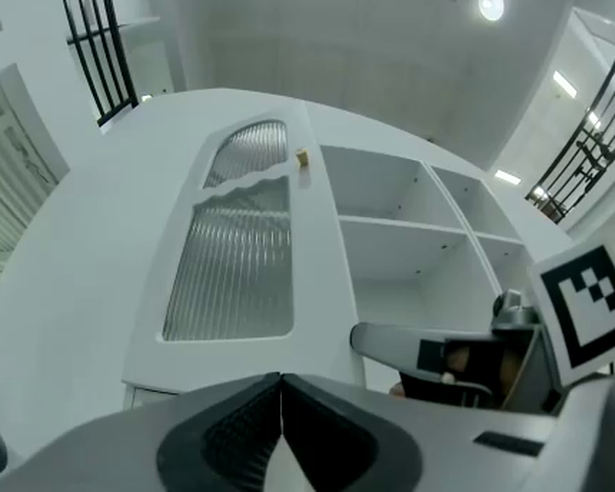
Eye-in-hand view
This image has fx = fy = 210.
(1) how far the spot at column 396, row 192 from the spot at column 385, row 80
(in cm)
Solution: 463.9 cm
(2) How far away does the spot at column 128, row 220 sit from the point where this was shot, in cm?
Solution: 67.5 cm
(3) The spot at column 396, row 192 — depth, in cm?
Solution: 77.8 cm
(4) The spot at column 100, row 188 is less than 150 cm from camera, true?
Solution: Yes
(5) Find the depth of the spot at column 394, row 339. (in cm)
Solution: 14.1 cm
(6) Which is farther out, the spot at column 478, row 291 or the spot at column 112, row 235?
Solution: The spot at column 112, row 235
